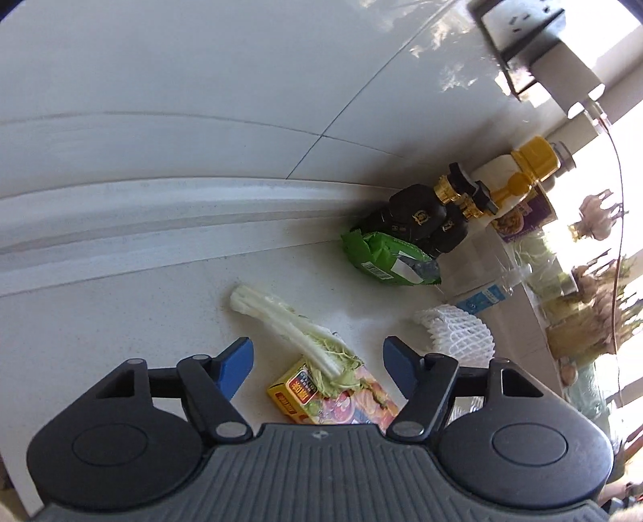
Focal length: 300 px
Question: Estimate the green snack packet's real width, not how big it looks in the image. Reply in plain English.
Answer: A grasp on the green snack packet requires a jaw opening of about 4.8cm.

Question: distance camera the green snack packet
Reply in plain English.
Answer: In this image, the depth of the green snack packet is roughly 28.5cm.

